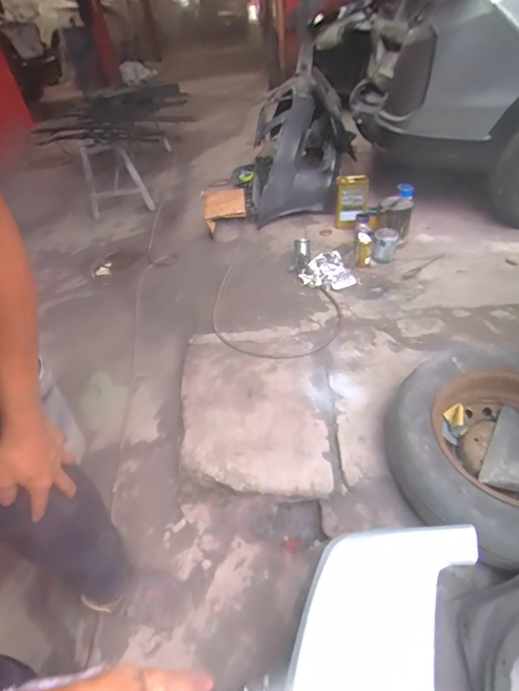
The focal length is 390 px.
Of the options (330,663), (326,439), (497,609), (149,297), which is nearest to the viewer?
(330,663)

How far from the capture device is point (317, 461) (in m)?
1.153

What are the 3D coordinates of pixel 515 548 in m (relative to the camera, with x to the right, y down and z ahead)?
(0.530, 0.420, 0.812)

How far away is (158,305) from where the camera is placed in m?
1.942

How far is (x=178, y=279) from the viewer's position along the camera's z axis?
2.078 meters

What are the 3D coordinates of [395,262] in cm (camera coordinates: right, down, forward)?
(62.7, -38.3, 181.7)

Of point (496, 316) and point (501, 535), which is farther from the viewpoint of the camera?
point (496, 316)

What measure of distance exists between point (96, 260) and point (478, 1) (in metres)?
2.066

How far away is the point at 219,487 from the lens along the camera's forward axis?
1.150 m

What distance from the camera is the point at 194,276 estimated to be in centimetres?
209.8

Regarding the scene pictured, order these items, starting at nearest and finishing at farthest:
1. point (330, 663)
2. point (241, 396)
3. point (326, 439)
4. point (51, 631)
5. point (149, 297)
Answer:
1. point (330, 663)
2. point (51, 631)
3. point (326, 439)
4. point (241, 396)
5. point (149, 297)

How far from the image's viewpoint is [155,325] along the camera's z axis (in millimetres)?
1813

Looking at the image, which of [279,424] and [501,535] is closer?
[501,535]

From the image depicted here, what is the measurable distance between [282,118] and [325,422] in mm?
1784

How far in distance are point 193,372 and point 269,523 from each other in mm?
595

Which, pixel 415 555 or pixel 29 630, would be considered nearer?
pixel 415 555

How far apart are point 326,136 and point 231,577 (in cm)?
217.8

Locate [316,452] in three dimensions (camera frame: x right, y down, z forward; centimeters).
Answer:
(17.0, 32.1, 117.2)

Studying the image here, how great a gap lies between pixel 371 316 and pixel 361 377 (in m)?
0.302

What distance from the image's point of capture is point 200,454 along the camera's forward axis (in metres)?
1.203

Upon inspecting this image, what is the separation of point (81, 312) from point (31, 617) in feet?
4.299

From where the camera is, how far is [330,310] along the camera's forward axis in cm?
161.5

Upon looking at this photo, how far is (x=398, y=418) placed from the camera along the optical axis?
40.21 inches
